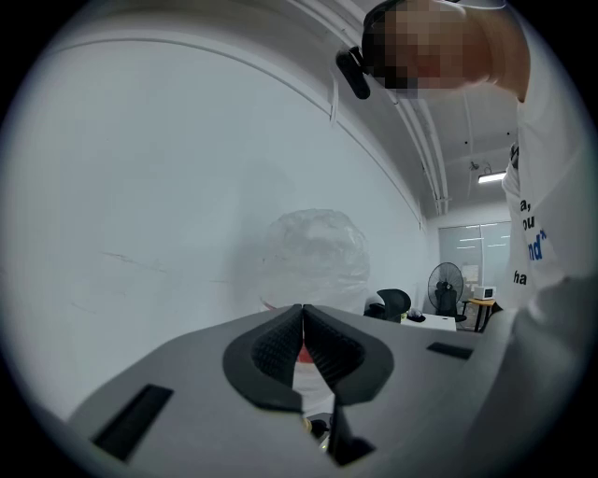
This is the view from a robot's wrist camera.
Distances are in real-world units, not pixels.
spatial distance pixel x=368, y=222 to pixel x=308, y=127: 24.0 inches
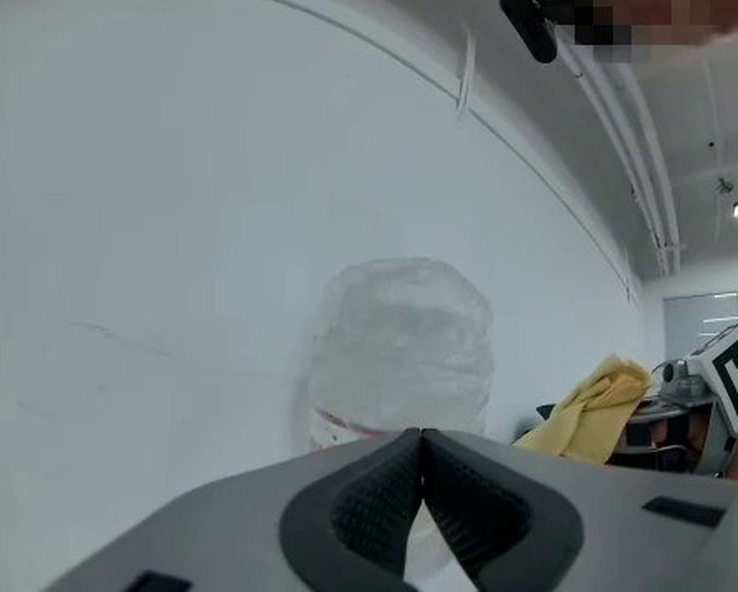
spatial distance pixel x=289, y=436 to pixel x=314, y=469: 15.9 inches
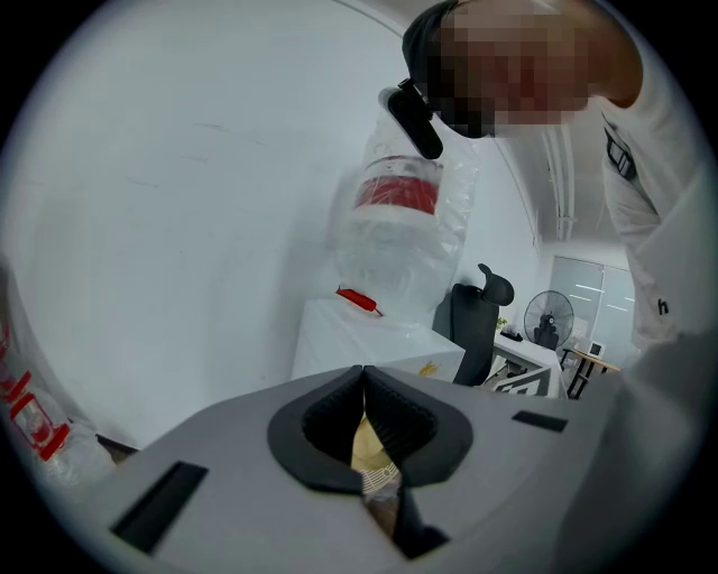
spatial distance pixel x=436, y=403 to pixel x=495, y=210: 46.3 inches
